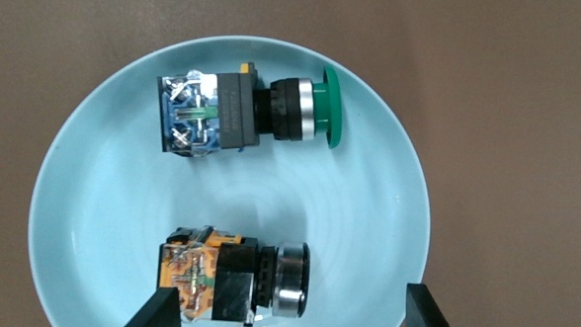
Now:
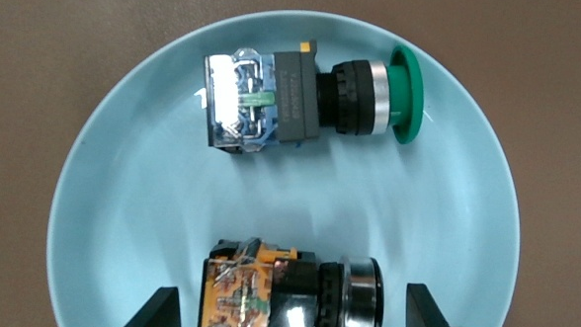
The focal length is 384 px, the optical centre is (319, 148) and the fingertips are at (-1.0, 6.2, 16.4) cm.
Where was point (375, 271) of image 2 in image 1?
[304, 253]
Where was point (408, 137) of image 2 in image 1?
[331, 143]
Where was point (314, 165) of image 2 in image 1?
[259, 164]
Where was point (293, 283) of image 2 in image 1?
[234, 263]
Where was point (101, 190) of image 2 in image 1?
[74, 186]
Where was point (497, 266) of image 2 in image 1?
[413, 249]
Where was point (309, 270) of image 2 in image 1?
[249, 253]
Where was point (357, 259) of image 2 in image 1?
[291, 243]
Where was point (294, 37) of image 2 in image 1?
[239, 56]
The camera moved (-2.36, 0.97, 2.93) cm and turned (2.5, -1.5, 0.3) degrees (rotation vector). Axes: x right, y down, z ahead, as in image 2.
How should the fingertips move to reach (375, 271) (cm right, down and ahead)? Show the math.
Match in image 1: (304, 253)
Lens distortion: small
Corrected for the turn = (304, 253) rotated by (-2.5, 1.5, -0.3) degrees = (315, 271)
Parallax in x = 315 − 375 = -60 px
Pixels from centre = 315 − 319 = -4 px
Depth = (focal length × move right − pixels from centre × move ahead) ÷ parallax = (384 × (-2.36) − (-4) × 2.93) ÷ (-60) = (-906.24 − (-11.72)) ÷ (-60) = -894.52 ÷ (-60) = 14.9 cm
Right of the camera = (x − centre x) × depth ÷ focal length = (375 − 319) × 14.9 ÷ 384 = 2.2 cm
Down from the camera = (y − centre y) × depth ÷ focal length = (271 − 148) × 14.9 ÷ 384 = 4.8 cm
Offset = (right, down, depth) − fingertips = (2.2, 4.8, 14.9) − (-1.0, 6.2, 16.4) = (3.2, -1.4, -1.5) cm
Between the fingers? maybe
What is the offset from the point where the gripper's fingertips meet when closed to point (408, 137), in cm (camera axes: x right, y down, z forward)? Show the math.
Match in image 1: (331, 143)
Lens distortion: small
Corrected for the turn = (331, 143) rotated by (-2.5, 1.5, -0.3) degrees = (341, 160)
Parallax in x = 341 − 408 = -67 px
Pixels from centre = 341 − 319 = 22 px
Depth = (focal length × move right − pixels from centre × move ahead) ÷ parallax = (384 × (-2.36) − 22 × 2.93) ÷ (-67) = (-906.24 − 64.46) ÷ (-67) = -970.7 ÷ (-67) = 14.5 cm
Right of the camera = (x − centre x) × depth ÷ focal length = (408 − 319) × 14.5 ÷ 384 = 3.4 cm
Down from the camera = (y − centre y) × depth ÷ focal length = (137 − 148) × 14.5 ÷ 384 = -0.4 cm
Offset = (right, down, depth) − fingertips = (3.4, -0.4, 14.5) − (-1.0, 6.2, 16.4) = (4.4, -6.6, -1.9) cm
Between the fingers? no
